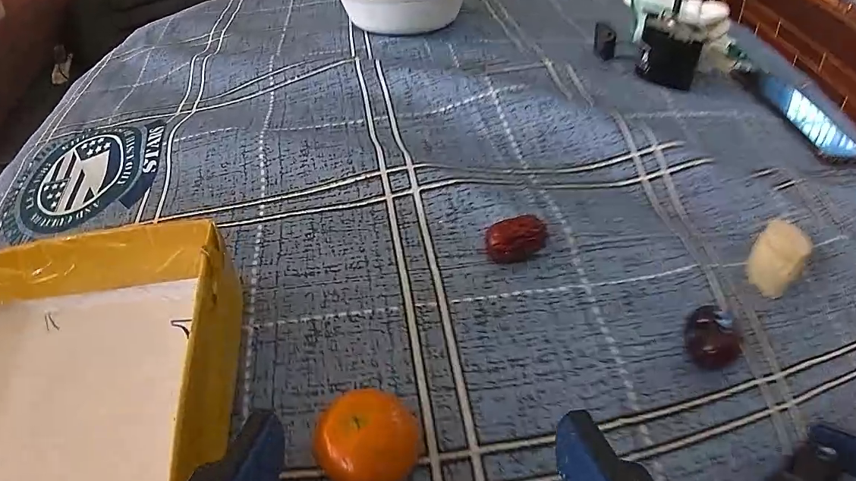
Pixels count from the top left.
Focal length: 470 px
Does the orange at (366, 439) have a width below 21 mm?
A. No B. Yes
Answer: A
Which direction, right or left, would a robot push the orange at (366, 439) to get it to the blue plaid cloth at (499, 147)?
A. right B. left
Answer: A
Toward the blue plaid cloth at (499, 147): must the yellow tray at (211, 314) shift left or right in the frame?
A. right B. left
Answer: A
